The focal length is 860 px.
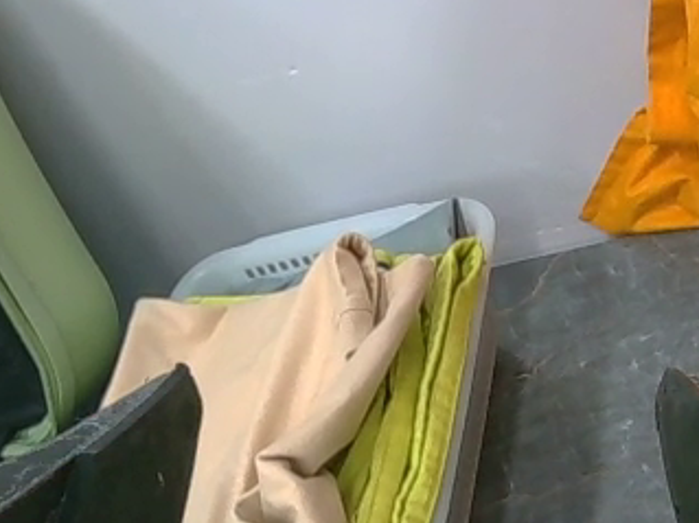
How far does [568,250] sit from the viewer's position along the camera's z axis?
2.071 feet

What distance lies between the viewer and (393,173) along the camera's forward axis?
653 millimetres

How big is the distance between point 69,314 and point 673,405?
510 mm

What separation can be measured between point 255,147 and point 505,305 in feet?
0.734

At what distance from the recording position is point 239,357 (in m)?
0.541

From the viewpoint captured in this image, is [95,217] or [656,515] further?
[95,217]

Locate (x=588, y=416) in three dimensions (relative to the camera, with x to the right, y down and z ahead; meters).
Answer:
(0.150, 0.098, 0.524)

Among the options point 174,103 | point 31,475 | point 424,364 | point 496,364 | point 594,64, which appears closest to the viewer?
point 31,475

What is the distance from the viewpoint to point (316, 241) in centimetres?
62.7

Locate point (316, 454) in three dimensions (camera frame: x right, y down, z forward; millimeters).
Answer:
(-15, 91, 405)

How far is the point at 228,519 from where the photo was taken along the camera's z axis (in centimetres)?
43.8

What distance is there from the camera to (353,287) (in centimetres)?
46.7

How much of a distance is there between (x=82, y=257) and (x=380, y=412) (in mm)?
284

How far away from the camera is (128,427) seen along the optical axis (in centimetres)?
12.0

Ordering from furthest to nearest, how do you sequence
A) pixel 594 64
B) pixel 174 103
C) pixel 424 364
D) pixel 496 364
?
1. pixel 174 103
2. pixel 496 364
3. pixel 594 64
4. pixel 424 364

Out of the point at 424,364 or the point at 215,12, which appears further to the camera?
the point at 215,12

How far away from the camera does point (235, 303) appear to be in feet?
1.919

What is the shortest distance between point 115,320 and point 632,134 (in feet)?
1.270

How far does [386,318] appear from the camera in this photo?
0.444 meters

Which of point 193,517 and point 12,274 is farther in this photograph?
point 12,274

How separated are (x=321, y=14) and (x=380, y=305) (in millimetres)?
214

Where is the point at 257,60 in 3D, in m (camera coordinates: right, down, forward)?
(-0.063, -0.140, 0.607)

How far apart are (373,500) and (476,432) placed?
0.131 meters
